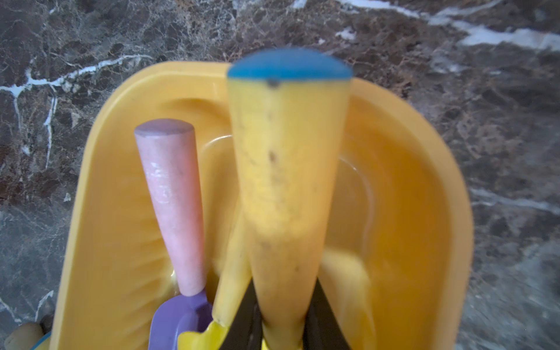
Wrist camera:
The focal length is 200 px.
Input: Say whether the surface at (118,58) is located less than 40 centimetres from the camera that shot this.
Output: Yes
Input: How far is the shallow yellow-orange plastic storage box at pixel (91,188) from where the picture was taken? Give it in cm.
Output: 9.9 centimetres
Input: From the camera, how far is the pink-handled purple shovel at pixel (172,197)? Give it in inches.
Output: 3.8 inches
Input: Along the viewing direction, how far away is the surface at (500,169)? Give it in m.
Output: 0.109 metres
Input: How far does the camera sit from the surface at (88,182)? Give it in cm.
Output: 9.8 centimetres
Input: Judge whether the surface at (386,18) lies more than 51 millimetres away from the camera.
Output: Yes
